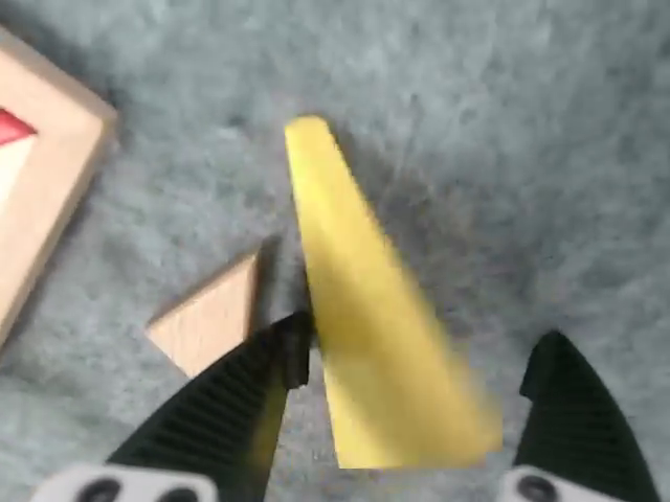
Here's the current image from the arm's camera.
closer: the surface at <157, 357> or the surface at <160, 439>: the surface at <160, 439>
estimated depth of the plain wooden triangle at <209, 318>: 11.1 cm
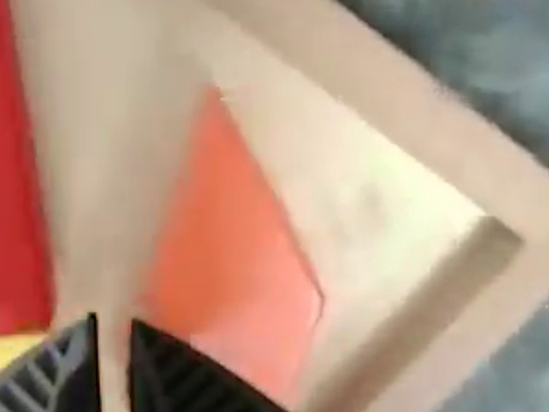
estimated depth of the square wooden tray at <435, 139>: 12.0 cm
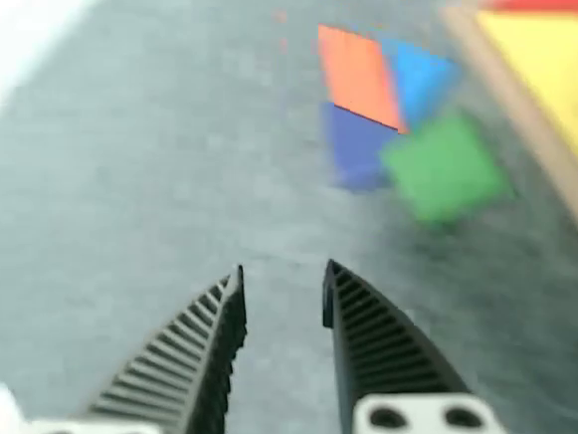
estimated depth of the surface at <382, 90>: 19.5 cm
